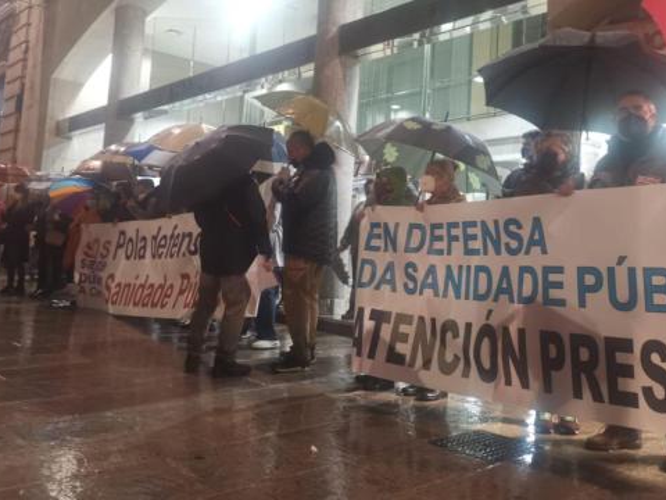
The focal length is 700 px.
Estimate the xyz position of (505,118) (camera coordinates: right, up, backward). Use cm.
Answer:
(374, 284, -1502)

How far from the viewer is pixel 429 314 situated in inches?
171

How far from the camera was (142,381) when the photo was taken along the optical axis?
5287 mm

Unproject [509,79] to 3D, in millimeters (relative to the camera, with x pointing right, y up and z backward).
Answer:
(1126, 1082, -4416)

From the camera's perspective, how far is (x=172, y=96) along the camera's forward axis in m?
14.0

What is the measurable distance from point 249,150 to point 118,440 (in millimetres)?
2364

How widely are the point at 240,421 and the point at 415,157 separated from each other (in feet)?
11.9

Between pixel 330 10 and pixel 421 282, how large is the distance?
6394mm

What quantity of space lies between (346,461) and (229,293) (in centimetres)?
216

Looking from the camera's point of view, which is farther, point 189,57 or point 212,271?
point 189,57

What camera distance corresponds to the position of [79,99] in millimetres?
19035

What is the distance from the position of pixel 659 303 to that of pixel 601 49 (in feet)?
5.19

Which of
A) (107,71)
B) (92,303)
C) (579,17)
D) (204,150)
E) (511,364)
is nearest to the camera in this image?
(511,364)

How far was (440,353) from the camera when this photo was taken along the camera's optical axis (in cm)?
423

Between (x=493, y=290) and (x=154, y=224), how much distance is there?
5.08 m

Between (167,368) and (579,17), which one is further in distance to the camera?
(579,17)

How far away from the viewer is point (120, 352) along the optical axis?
21.3 ft

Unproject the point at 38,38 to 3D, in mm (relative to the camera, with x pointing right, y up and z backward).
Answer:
(-8169, 5871, -19763)

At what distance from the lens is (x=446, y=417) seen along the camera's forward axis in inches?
174

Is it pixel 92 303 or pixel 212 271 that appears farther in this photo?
pixel 92 303

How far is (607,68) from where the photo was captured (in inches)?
159

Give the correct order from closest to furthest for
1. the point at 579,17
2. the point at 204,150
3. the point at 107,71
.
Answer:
the point at 204,150 < the point at 579,17 < the point at 107,71

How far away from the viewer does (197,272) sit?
7.20m
